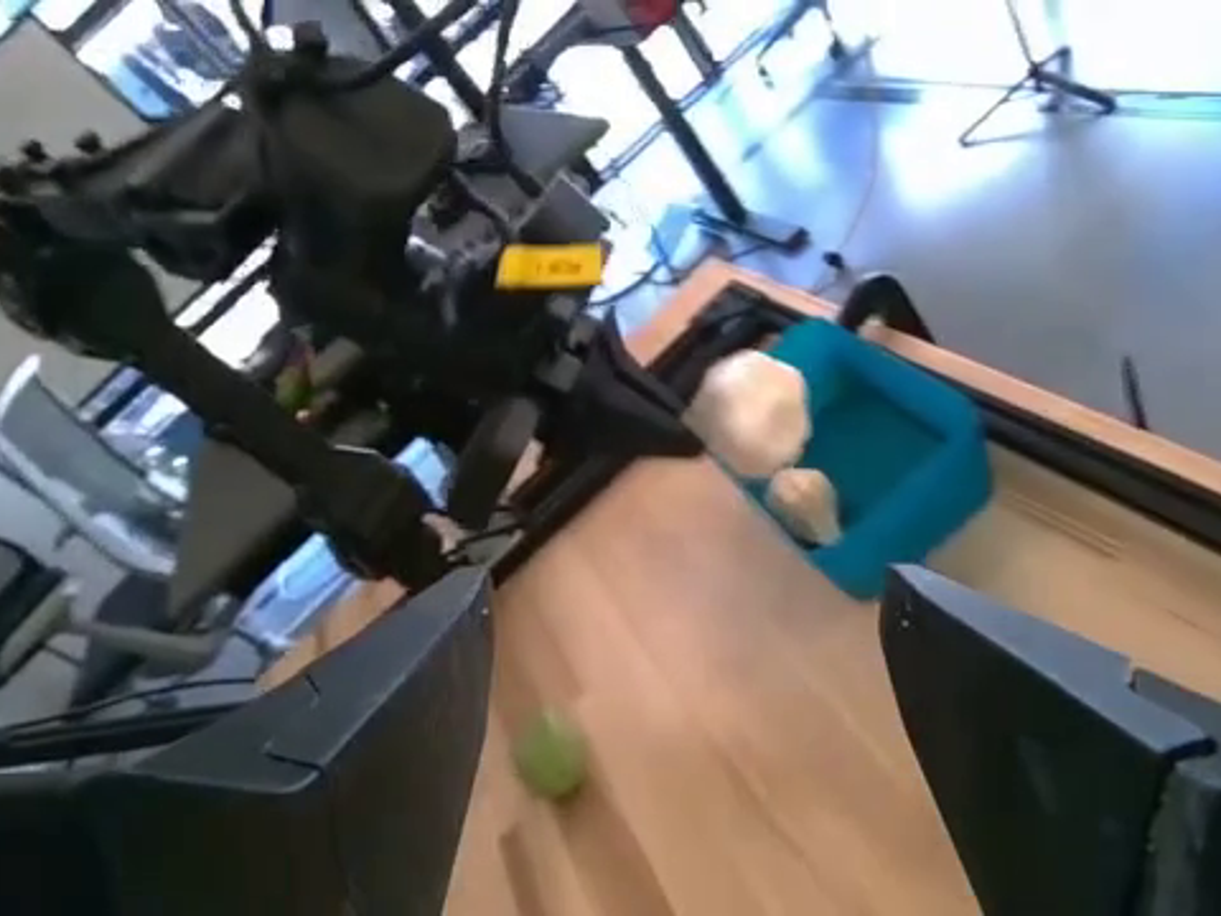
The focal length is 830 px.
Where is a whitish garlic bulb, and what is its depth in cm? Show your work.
Position in the image: (800, 497)
Opposite edges: (803, 469), (803, 540)
Apparent span = 540 - 469 = 71 px
True span: about 4.5 cm
Depth = focal length * true span / apparent span = 830 * 4.5 / 71 = 52.6 cm
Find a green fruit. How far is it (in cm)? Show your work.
Position in the image: (550, 749)
Opposite edges: (525, 731), (579, 785)
Apparent span = sqrt((579 - 525)^2 + (785 - 731)^2) = 76 px
True span: about 4.8 cm
Depth = focal length * true span / apparent span = 830 * 4.8 / 76 = 52.4 cm
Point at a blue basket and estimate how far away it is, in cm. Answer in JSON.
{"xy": [896, 444], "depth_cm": 55.1}
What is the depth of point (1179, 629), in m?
0.376
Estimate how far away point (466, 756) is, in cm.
9.0
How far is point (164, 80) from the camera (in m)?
3.016
